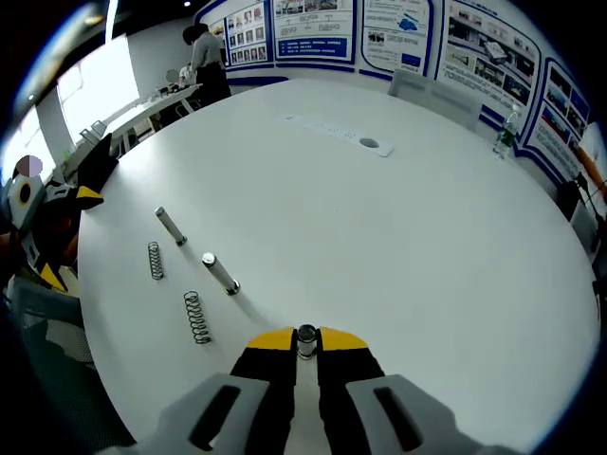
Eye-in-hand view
**Question:** If I drew a straight line from pixel (162,174) to pixel (275,213), how long would it be in centimeters? Number only.
**Answer:** 28.3

**Question:** I'd like the distance from the camera to pixel (191,85). (in centimeters) Number only.
**Answer:** 140.0

**Question:** please estimate depth for pixel (227,327)
(in centimeters) Number only.
**Answer:** 15.9

**Question:** Pixel (233,92): less than 100cm from camera?
**Answer:** no

**Question:** What's the camera's distance to pixel (349,297) in centimeters? Number only.
**Answer:** 17.7

